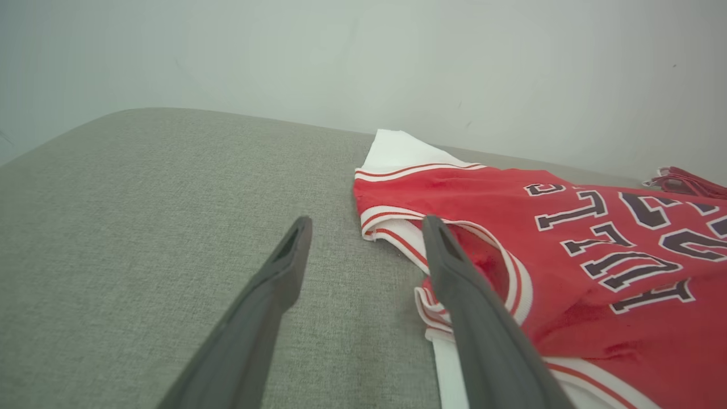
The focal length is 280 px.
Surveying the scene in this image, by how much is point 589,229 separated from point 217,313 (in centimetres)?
28.2

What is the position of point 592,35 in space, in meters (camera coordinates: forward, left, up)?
(0.495, -0.432, 0.346)

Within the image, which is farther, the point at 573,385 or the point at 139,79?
the point at 139,79

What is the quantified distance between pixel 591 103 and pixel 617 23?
149mm

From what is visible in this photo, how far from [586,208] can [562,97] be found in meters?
0.460

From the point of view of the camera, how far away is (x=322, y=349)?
0.504ft

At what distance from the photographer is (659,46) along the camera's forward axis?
1.648ft

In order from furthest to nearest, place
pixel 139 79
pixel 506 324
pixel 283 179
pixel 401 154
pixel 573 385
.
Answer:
pixel 139 79
pixel 401 154
pixel 283 179
pixel 573 385
pixel 506 324

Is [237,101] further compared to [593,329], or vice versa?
[237,101]

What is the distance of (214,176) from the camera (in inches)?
9.91

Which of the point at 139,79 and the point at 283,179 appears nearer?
the point at 283,179

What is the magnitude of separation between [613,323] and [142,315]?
0.286 meters

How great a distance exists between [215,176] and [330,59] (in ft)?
1.220

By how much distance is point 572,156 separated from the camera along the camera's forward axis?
0.633 metres

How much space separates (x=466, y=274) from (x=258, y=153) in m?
0.280

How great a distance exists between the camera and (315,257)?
0.649 ft

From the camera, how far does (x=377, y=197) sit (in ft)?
0.808

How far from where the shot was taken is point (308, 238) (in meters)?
0.100

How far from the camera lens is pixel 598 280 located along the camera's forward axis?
0.178 meters

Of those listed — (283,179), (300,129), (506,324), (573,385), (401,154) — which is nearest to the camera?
(506,324)

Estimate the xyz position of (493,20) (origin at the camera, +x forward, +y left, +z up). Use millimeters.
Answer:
(481, -230, 357)

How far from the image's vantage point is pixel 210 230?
201 mm

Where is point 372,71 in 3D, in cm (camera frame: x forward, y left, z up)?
(52.3, -1.3, 28.0)
